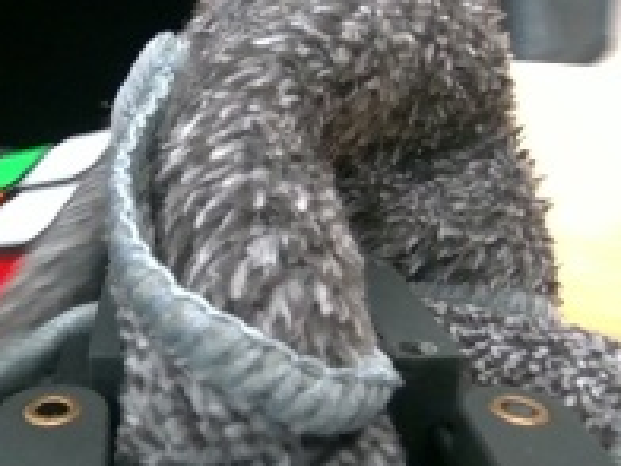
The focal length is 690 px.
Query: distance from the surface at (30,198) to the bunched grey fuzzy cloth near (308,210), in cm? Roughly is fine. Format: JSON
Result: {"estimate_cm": 8}
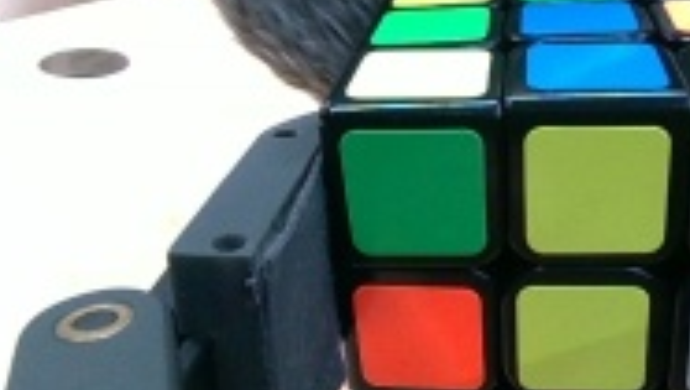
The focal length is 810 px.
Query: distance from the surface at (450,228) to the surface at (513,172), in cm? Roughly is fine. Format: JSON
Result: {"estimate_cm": 1}
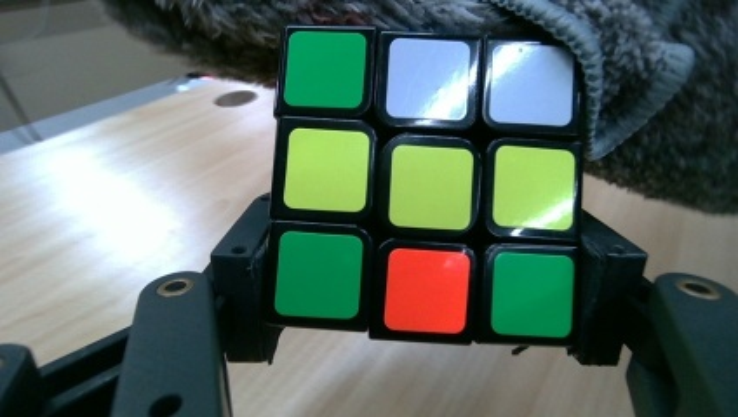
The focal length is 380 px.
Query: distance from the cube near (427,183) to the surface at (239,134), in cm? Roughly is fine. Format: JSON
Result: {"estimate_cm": 33}
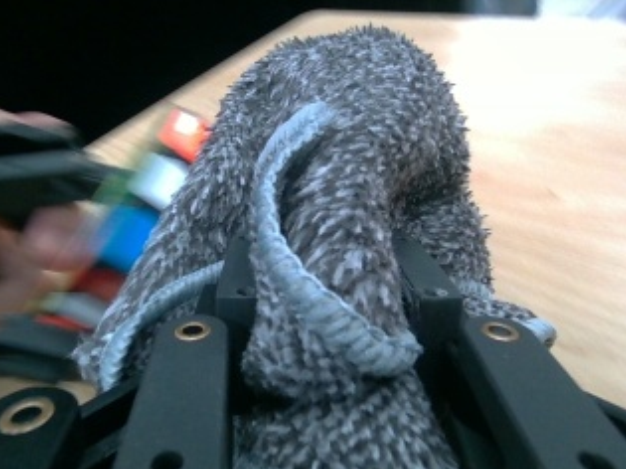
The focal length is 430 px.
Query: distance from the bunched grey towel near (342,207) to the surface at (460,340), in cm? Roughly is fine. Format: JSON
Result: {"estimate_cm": 3}
